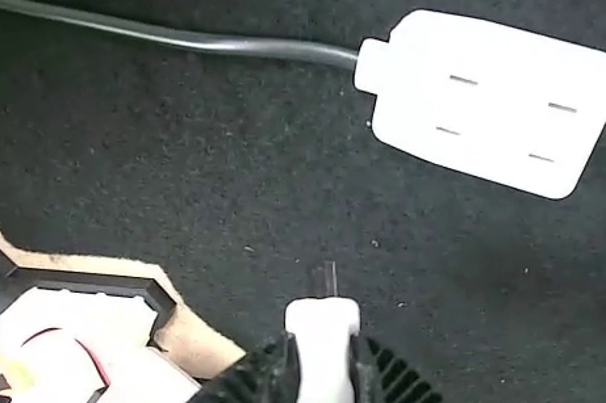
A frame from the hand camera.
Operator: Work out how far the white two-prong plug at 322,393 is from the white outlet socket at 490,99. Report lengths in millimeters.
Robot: Approximately 76 millimeters.
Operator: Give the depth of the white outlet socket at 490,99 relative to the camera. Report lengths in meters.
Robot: Around 0.136 meters.
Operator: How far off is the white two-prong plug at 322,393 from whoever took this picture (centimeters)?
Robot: Around 12.9 centimeters.
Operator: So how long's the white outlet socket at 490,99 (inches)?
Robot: I'd say 2.3 inches.
